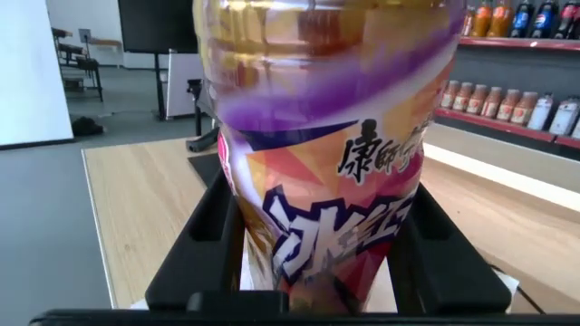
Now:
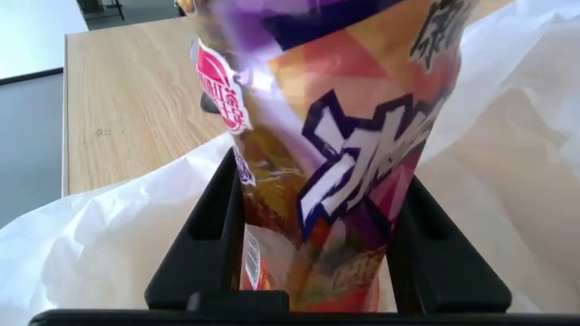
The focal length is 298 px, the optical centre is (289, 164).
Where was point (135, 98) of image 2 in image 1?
[149, 218]
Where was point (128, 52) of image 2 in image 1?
[138, 174]
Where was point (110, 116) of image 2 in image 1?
[133, 233]
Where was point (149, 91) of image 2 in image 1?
[160, 213]
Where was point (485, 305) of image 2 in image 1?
on the gripper
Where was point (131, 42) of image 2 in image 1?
[139, 163]
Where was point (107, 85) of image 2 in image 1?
[126, 205]
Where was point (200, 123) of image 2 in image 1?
hidden
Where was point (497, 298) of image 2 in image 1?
on the gripper
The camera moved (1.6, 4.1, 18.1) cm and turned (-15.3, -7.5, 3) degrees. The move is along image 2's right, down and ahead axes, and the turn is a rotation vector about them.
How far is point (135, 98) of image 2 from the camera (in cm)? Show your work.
Same point in image 1: (149, 218)
Lens distortion: small
Without the rotation = (149, 218) rotated by (15.3, 7.5, -3) degrees = (197, 143)
Parallax in x = 197 - 135 = 62 px
Pixels from centre = 197 - 289 = -92 px
Depth = (focal length * move right - pixels from centre * move ahead) / parallax = (298 * 1.6 - (-92) * 18.1) / 62 = (476.8 - (-1665.2)) / 62 = 2142 / 62 = 34.5 cm
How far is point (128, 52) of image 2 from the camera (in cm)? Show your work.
Same point in image 1: (138, 174)
Lens distortion: small
Without the rotation = (138, 174) rotated by (15.3, 7.5, -3) degrees = (180, 102)
Parallax in x = 180 - 128 = 52 px
Pixels from centre = 180 - 289 = -109 px
Depth = (focal length * move right - pixels from centre * move ahead) / parallax = (298 * 1.6 - (-109) * 18.1) / 52 = (476.8 - (-1972.9)) / 52 = 2449.7 / 52 = 47.1 cm
